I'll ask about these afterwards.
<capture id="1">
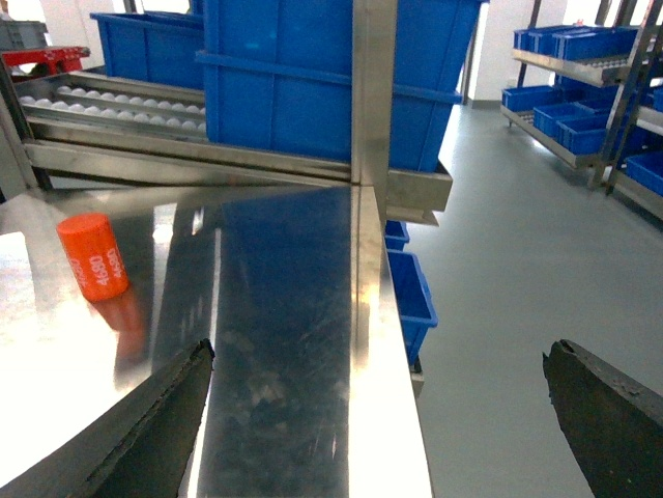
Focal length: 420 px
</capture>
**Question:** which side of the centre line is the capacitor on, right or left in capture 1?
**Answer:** left

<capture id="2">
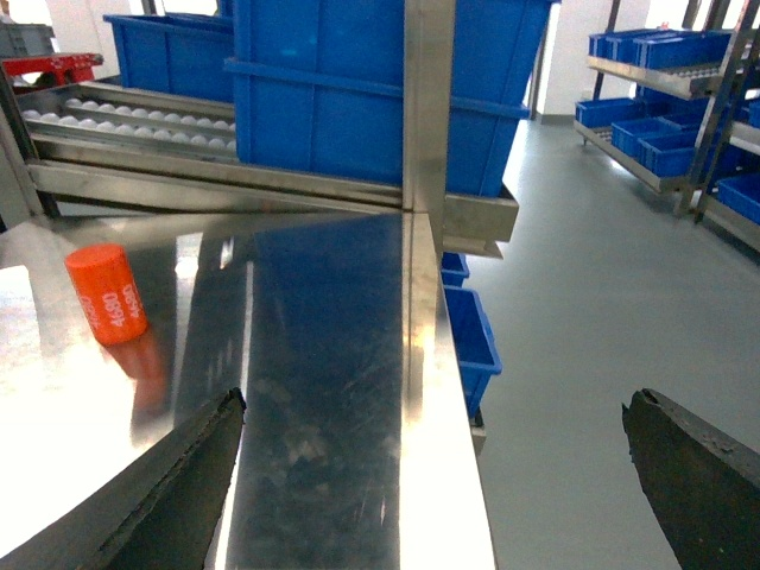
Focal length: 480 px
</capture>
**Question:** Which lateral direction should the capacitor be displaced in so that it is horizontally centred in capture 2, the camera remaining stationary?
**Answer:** right

